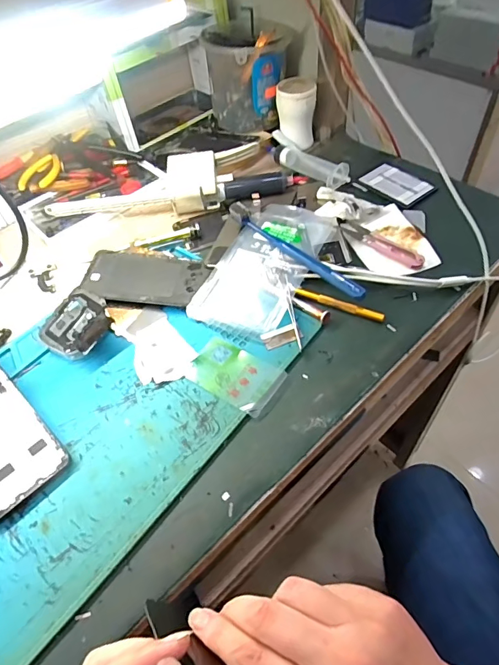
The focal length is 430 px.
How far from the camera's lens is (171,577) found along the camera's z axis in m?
0.309

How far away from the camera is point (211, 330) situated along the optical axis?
0.440 meters

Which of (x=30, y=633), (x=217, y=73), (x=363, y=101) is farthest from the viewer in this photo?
(x=217, y=73)

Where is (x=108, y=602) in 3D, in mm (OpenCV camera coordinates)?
(-98, 188, 301)

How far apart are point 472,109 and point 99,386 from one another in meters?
1.144

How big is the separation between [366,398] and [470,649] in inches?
12.13

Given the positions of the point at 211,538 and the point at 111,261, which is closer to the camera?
the point at 211,538

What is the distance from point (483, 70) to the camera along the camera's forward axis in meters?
1.014

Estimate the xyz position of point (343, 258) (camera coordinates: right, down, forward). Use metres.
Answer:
(0.102, -0.080, 0.469)

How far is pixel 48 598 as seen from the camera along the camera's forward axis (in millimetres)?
301

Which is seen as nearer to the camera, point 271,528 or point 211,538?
point 211,538

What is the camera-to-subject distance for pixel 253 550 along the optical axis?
44.8 centimetres

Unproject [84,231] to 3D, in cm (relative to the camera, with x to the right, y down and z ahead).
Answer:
(-21.1, -12.9, 55.3)

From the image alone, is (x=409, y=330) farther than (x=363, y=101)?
No

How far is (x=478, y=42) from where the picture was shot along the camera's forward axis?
0.995 m

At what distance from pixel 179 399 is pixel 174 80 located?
1.980 ft

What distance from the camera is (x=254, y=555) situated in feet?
1.464

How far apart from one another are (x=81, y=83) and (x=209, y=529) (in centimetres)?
55.9

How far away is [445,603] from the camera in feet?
1.587

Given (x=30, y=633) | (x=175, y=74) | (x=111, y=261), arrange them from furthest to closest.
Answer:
(x=175, y=74)
(x=111, y=261)
(x=30, y=633)

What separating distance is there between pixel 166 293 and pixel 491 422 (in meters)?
1.122

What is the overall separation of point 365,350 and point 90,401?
0.863ft

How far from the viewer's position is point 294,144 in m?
0.618
